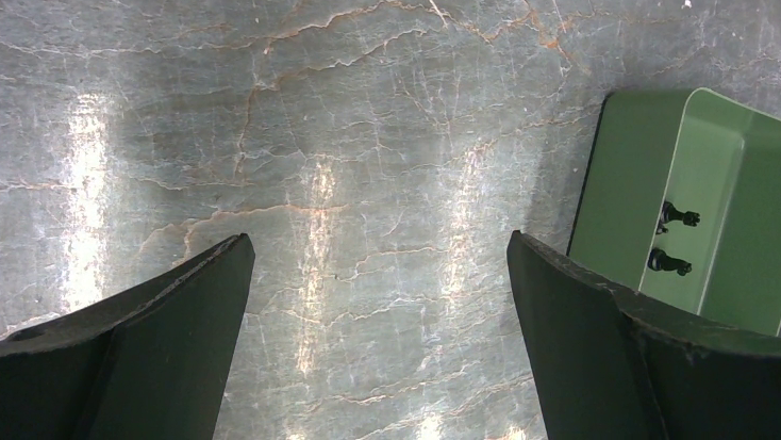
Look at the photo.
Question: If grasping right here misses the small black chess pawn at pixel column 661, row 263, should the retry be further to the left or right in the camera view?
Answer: right

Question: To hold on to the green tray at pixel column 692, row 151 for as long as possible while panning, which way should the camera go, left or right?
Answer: right

